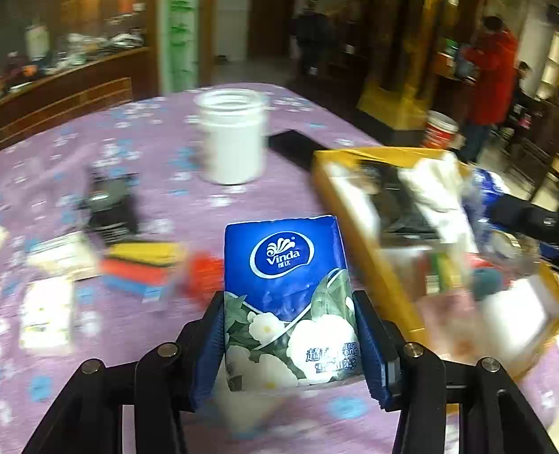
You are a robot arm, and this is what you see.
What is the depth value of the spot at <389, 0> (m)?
Depth: 1.43 m.

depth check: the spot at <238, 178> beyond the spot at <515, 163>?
no

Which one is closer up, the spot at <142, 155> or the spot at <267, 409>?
The spot at <267, 409> is nearer.

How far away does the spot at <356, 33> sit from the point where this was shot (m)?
Roughly 2.75 m from the viewpoint.

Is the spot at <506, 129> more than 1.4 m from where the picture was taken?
yes

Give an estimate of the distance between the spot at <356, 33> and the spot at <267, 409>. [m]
Close to 3.78 m.

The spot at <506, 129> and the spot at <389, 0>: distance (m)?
Looks like 2.51 m.

